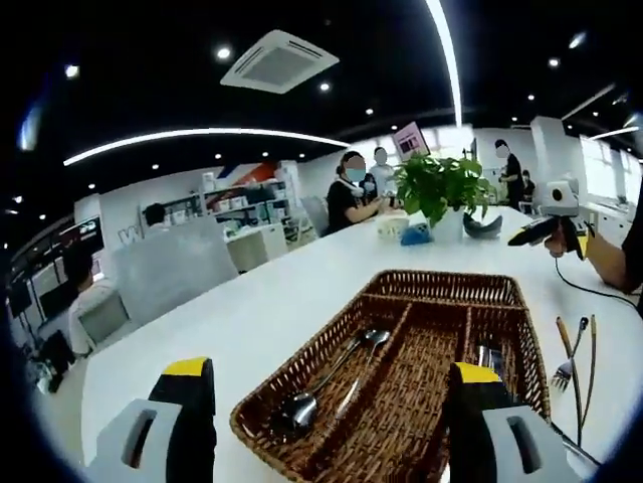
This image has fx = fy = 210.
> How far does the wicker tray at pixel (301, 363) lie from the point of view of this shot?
It's about 0.214 meters away.
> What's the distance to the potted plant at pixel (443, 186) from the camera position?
That's 0.556 meters.
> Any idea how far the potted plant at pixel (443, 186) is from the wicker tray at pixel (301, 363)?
The distance is about 0.608 meters.
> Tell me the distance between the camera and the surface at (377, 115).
3.818 meters, roughly.
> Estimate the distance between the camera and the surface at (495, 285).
Roughly 0.274 meters.
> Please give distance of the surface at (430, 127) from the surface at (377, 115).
1.469 meters or so.
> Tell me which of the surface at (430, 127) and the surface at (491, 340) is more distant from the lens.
That would be the surface at (430, 127).
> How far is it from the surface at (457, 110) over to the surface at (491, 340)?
I get 4.625 meters.
